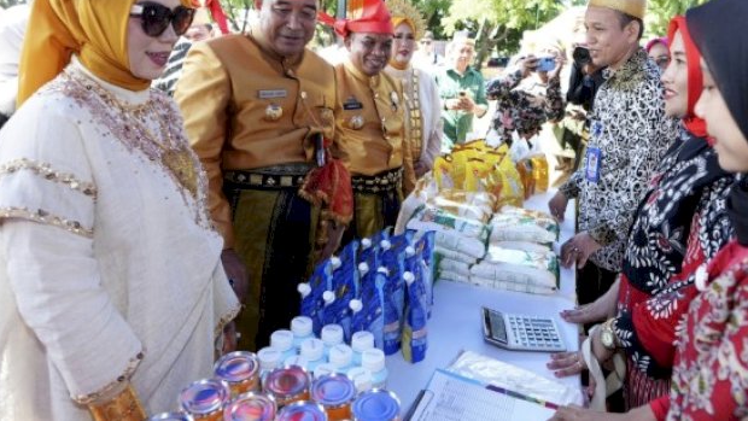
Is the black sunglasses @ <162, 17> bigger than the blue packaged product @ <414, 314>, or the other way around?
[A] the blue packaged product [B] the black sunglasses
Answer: A
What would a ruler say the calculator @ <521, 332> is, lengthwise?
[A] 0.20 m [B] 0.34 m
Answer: A
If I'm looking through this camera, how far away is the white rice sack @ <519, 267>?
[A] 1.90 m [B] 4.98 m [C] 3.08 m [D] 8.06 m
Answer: A
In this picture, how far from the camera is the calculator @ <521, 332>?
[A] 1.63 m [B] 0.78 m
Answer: A
